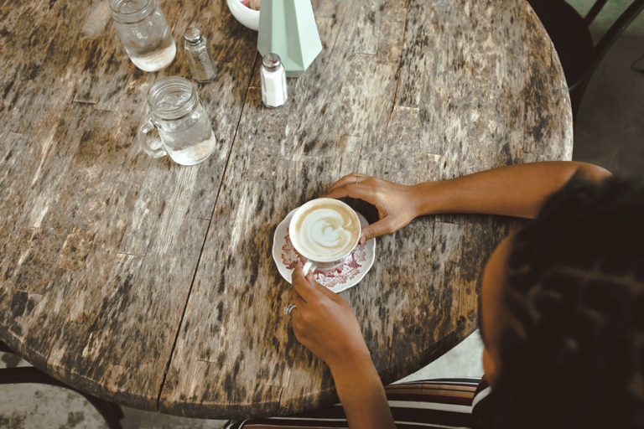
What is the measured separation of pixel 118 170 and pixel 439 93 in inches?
31.4

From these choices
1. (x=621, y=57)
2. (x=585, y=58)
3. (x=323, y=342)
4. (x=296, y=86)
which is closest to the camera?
(x=323, y=342)

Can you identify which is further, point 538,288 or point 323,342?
point 323,342

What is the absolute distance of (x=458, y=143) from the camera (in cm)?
102

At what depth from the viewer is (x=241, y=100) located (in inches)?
42.6

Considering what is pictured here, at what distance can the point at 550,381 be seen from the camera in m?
0.48

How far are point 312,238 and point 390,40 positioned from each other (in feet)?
2.06

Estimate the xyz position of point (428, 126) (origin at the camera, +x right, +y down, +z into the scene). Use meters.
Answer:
(0.26, -0.21, 1.04)

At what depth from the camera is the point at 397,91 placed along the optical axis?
109 cm

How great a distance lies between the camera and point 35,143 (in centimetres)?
102

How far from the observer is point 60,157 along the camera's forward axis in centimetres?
100

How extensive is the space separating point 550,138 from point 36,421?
1.93 meters

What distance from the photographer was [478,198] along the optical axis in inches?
36.0

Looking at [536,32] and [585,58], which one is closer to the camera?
[536,32]

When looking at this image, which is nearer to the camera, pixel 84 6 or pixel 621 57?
pixel 84 6

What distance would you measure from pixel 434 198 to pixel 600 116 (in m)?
1.87

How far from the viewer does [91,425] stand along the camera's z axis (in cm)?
156

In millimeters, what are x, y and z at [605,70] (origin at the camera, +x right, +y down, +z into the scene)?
(1558, -792, 2363)

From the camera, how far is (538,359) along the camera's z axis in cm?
49

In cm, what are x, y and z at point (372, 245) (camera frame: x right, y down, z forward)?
(11, 7, 90)

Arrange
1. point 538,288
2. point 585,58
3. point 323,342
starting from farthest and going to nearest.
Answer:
point 585,58 > point 323,342 > point 538,288

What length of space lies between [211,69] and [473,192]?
702 mm

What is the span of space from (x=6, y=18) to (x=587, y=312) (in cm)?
152
